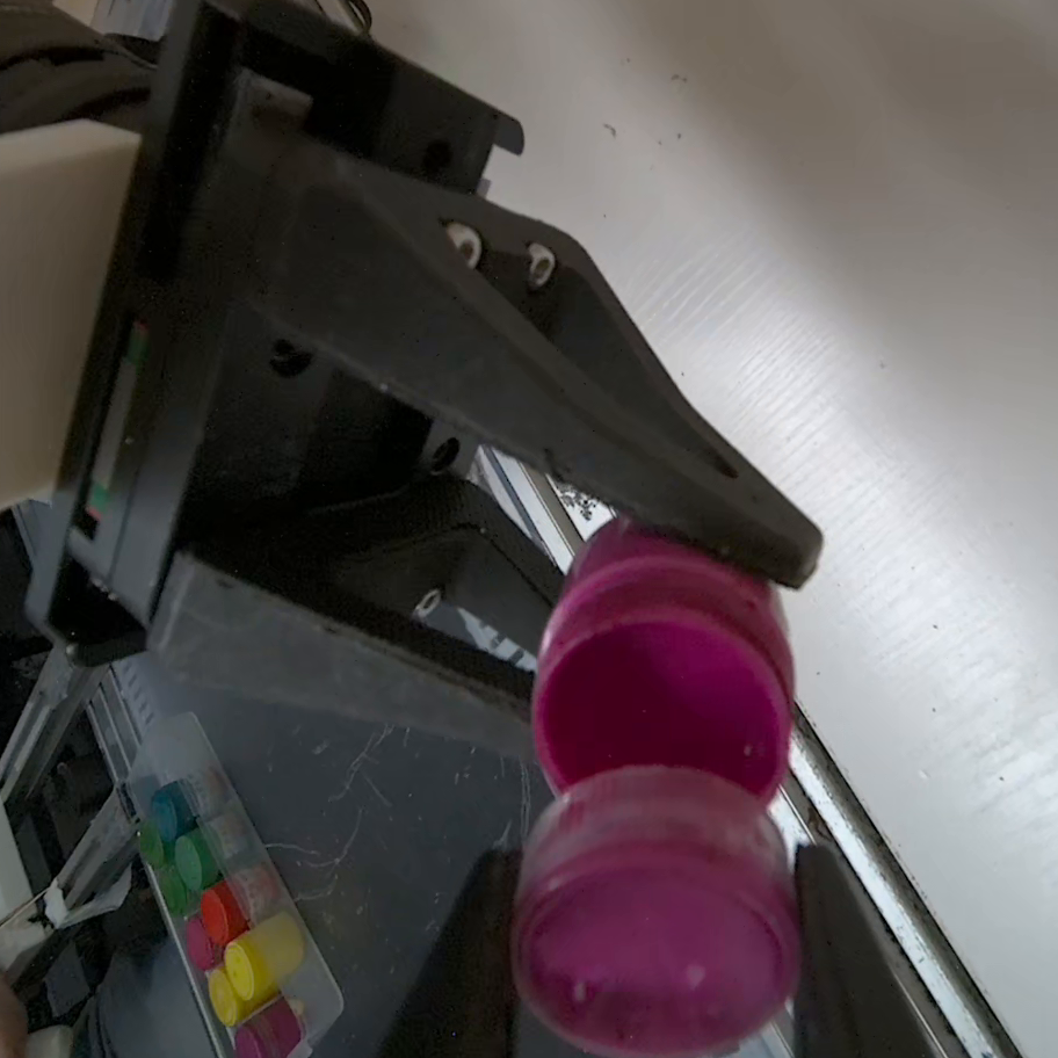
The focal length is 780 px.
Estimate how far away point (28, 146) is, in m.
0.10
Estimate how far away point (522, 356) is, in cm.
9.9
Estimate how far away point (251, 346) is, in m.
0.11
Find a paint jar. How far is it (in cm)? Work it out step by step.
Position in the image: (651, 933)
Endpoints: (515, 915), (796, 915)
Size in the image = 796 - 515 = 281 px
True size ≈ 3.0 cm
Depth = focal length · true size / size in the image = 780 · 3.0 / 281 = 8.3 cm
